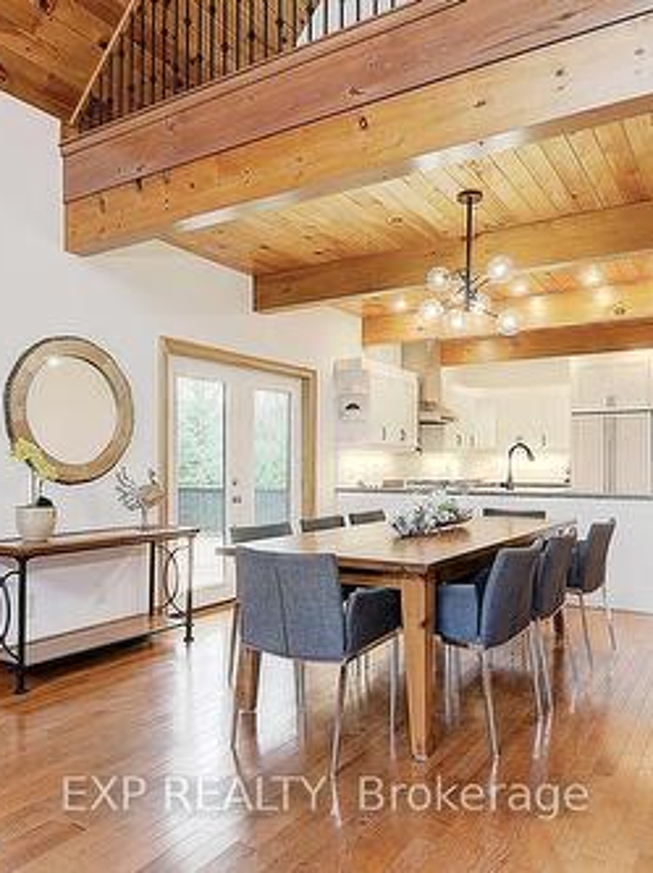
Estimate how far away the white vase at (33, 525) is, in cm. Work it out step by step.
Edges: (15, 520), (57, 520)
True size ≈ 22.0 cm
Apparent size = 57 - 15 = 42 px
Focal length ≈ 740 px
Depth = focal length * true size / apparent size = 740 * 22.0 / 42 = 387.6 cm
